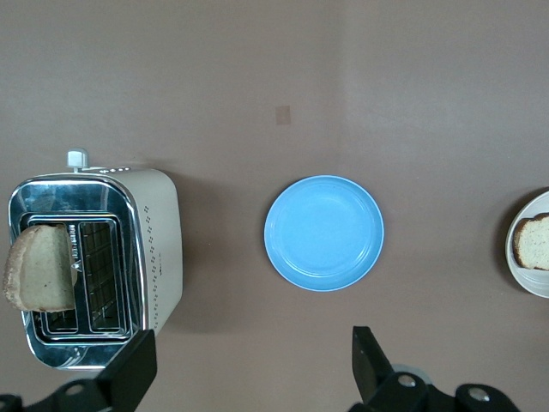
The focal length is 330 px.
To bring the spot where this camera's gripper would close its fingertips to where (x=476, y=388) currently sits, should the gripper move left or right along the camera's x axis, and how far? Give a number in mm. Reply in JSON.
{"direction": "right", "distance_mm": 70}

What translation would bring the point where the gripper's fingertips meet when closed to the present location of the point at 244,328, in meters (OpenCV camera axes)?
(-0.050, 0.154, 0.440)

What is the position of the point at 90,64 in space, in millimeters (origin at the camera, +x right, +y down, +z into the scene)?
(-296, -230, 523)

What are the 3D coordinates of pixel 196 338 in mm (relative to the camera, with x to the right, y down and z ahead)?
(-147, 236, 608)

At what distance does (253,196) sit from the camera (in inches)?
22.12

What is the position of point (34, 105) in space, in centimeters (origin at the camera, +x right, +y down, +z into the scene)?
(-39.2, -16.9, 53.3)

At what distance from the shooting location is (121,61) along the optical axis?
1.713 ft

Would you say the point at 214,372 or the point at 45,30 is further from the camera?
the point at 214,372

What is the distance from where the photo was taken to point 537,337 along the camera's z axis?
0.612m

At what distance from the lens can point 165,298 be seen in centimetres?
47.5

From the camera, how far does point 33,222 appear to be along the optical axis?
38.1 centimetres

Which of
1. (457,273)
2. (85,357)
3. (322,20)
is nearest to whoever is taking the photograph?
(85,357)

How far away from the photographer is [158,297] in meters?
0.443

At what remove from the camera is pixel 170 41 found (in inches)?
20.38

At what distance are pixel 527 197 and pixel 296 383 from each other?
0.529m

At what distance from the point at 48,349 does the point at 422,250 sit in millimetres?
576

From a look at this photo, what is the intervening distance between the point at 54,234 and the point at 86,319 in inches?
4.37

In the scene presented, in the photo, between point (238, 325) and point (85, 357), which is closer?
point (85, 357)

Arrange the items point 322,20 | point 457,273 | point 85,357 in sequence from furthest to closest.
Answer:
point 457,273, point 322,20, point 85,357

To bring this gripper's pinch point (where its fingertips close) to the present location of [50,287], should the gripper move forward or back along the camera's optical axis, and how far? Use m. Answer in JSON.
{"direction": "forward", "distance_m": 0.217}

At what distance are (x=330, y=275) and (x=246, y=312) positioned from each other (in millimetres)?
166

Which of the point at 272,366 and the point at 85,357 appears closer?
the point at 85,357

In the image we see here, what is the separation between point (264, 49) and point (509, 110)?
410 millimetres

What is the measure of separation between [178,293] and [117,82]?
13.91 inches

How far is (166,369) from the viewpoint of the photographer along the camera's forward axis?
61.9 cm

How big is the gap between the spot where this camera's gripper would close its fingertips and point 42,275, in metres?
0.329

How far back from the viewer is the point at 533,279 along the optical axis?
57.7cm
